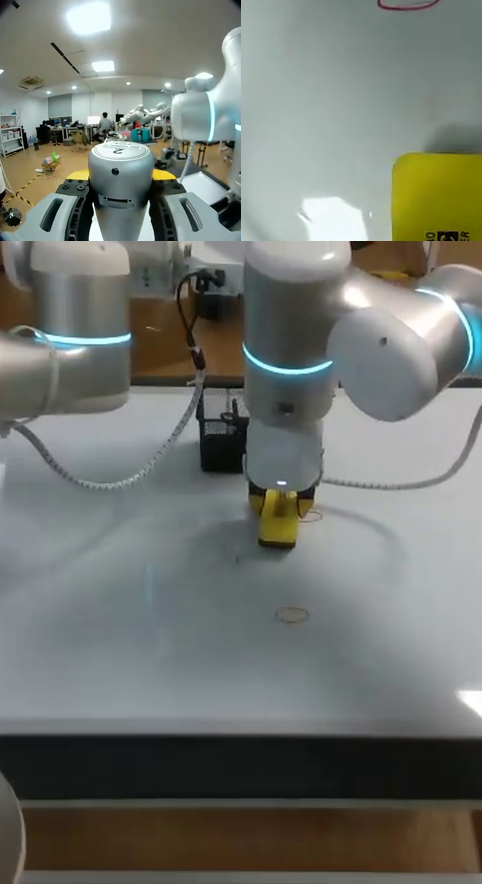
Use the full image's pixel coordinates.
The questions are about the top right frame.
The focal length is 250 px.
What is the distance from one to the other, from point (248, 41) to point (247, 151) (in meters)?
0.085

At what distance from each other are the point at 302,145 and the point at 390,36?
0.274 ft

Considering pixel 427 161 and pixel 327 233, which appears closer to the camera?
pixel 427 161

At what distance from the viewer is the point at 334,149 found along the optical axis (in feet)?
0.485

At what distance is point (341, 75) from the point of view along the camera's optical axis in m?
0.152

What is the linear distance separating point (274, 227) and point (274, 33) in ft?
0.438

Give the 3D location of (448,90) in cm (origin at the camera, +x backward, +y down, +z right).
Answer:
(-13.0, -1.7, 4.6)

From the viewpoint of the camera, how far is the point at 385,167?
13.7 centimetres

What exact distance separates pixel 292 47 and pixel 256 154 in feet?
0.247

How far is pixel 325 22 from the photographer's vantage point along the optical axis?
0.532 feet

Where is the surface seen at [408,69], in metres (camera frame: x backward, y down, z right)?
(-0.139, -0.029, 0.025)

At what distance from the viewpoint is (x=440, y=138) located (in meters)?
0.128

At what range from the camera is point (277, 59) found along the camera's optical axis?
6.75 inches

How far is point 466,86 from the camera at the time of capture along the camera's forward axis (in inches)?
5.01

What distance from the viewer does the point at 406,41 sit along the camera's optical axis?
0.142m

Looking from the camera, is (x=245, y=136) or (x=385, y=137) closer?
(x=385, y=137)

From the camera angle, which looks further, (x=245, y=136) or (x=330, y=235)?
(x=245, y=136)
